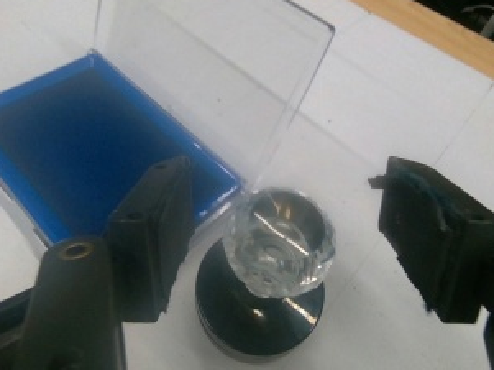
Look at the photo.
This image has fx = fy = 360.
To fit around the crystal knob located at (278, 250), the fingers should spread 3 cm.
